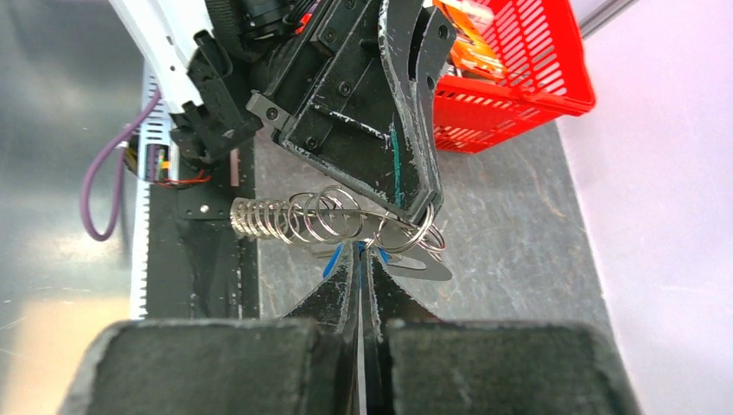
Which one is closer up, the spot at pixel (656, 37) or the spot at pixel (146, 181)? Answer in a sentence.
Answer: In the depth comparison of the spot at pixel (656, 37) and the spot at pixel (146, 181), the closer one is the spot at pixel (146, 181).
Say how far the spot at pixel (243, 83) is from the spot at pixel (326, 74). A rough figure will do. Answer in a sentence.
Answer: The segment joining the spot at pixel (243, 83) and the spot at pixel (326, 74) has a length of 0.14 metres.
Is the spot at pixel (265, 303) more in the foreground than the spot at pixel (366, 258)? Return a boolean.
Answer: false
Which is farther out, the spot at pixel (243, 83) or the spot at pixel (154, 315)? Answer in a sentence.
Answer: Between the spot at pixel (243, 83) and the spot at pixel (154, 315), the object deeper in the scene is the spot at pixel (154, 315).
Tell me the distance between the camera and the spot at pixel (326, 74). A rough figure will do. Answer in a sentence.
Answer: The spot at pixel (326, 74) sits 0.17 metres from the camera.
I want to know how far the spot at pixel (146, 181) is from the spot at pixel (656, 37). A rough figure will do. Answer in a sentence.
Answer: The vector from the spot at pixel (146, 181) to the spot at pixel (656, 37) has a length of 0.92 metres.
